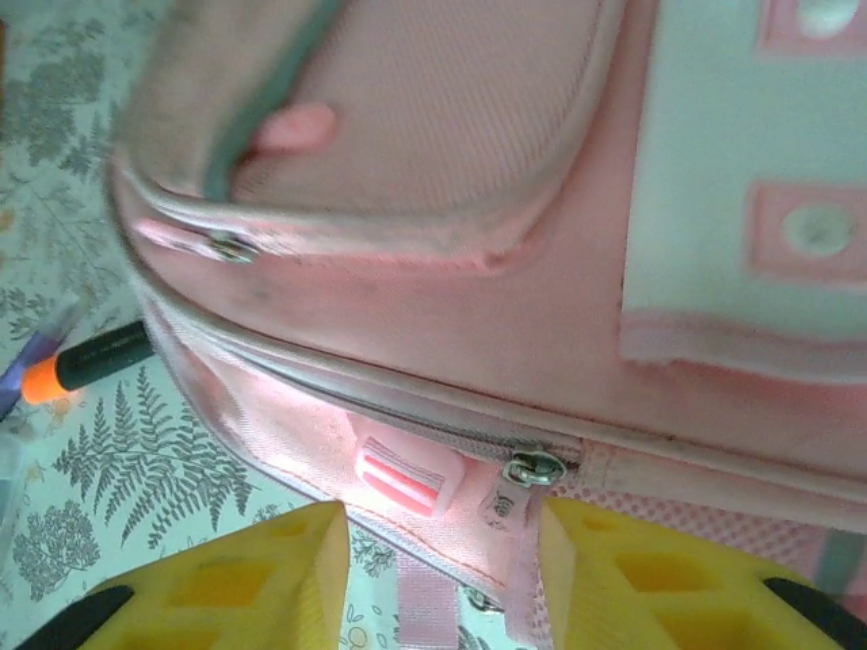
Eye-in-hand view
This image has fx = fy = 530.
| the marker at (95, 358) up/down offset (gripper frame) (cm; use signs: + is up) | -8 |
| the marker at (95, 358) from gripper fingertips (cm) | 31 |
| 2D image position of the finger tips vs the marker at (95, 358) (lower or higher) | lower |
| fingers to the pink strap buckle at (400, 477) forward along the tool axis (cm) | 5 |
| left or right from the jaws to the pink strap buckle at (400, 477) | left |
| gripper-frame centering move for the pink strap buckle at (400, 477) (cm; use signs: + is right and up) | (-1, -4) |
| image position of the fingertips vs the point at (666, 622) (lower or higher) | higher |
